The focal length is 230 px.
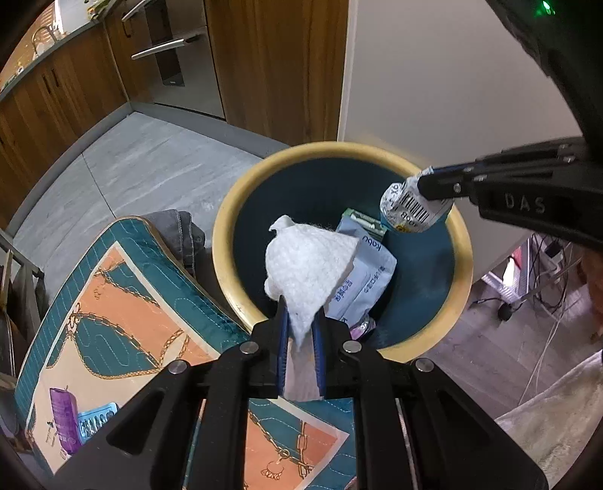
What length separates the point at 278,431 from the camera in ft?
0.466

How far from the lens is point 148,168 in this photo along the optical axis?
2.244 feet

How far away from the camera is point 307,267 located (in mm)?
108

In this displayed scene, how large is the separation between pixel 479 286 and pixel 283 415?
0.539m

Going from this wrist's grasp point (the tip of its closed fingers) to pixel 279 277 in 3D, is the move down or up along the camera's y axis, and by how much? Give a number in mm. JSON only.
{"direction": "up", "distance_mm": 20}

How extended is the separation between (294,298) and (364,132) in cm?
25.4

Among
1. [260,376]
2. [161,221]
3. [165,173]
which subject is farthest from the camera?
[165,173]

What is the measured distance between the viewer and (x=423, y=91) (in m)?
0.179

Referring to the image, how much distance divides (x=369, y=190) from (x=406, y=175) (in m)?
0.063

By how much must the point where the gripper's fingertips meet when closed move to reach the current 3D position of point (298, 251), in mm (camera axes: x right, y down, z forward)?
(0, -33, -19)

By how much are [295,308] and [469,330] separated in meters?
0.502

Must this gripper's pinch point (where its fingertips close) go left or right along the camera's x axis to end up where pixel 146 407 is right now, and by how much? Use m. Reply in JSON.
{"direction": "left", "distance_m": 0.044}

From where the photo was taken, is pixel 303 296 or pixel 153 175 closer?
pixel 303 296

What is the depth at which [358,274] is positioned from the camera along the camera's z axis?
336 mm

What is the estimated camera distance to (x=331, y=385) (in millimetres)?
61

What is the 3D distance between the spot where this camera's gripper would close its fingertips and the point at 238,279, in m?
0.074

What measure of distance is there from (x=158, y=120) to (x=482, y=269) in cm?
135.6

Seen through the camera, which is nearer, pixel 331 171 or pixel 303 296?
pixel 303 296

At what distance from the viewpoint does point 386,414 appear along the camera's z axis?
0.147ft

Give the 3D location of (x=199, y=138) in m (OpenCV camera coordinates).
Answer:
(-0.379, -0.415, 0.754)

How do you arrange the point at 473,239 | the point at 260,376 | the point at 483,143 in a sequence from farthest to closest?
1. the point at 473,239
2. the point at 483,143
3. the point at 260,376

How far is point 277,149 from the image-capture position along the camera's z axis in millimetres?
578

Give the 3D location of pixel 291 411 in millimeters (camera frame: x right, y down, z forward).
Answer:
(-6, 130, 151)

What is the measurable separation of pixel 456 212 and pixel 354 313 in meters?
0.203

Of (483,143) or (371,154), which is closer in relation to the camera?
(483,143)

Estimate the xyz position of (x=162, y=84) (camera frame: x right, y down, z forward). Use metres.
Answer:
(-0.542, -0.647, 0.635)

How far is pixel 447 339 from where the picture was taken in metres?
0.385
